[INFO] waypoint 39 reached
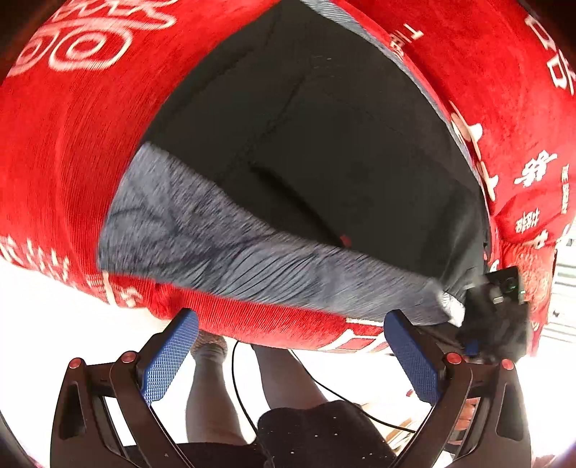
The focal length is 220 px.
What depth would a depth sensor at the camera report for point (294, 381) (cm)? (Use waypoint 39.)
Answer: 43.9
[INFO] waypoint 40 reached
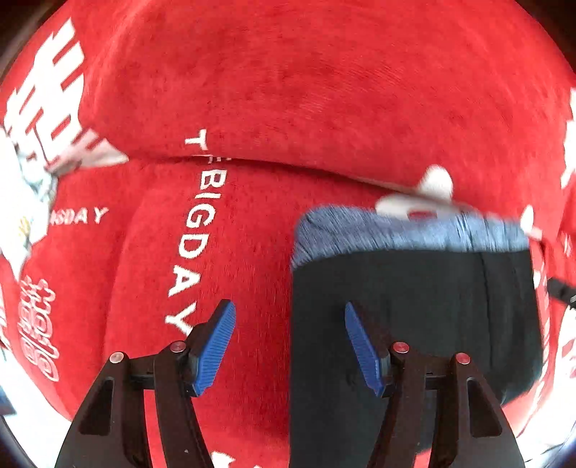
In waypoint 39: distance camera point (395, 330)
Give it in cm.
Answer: 9.4
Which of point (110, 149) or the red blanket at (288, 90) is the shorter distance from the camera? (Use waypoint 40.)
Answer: red blanket at (288, 90)
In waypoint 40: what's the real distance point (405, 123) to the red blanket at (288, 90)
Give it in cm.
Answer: 11.6
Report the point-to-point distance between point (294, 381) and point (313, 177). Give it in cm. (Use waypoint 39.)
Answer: 45.7
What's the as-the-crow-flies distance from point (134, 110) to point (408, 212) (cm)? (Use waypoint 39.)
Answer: 25.3
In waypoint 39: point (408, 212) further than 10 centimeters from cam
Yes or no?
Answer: yes
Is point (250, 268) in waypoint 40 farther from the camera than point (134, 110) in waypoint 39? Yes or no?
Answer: yes
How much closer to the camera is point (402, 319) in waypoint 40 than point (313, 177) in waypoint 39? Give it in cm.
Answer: 2.8
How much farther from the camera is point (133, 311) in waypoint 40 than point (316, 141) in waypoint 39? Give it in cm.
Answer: 6.1
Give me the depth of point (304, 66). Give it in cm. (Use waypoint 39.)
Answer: 15.9
